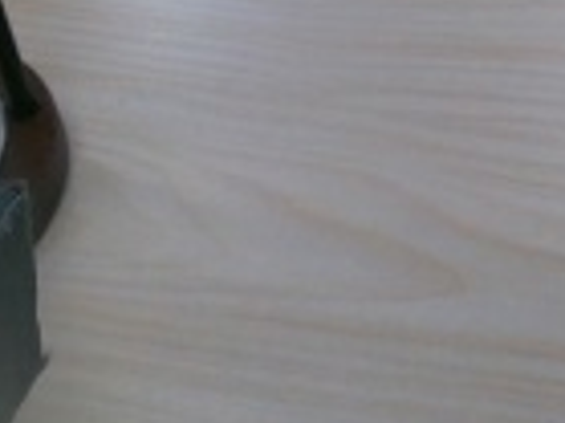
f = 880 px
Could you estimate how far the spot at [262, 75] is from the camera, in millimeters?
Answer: approximately 251 mm
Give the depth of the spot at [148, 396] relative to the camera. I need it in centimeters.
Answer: approximately 18.7 cm
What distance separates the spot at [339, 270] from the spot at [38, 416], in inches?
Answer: approximately 2.8 in
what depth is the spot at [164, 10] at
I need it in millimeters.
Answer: approximately 277 mm
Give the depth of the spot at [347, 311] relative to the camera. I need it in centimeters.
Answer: approximately 19.4 cm
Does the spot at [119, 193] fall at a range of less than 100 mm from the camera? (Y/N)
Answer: N
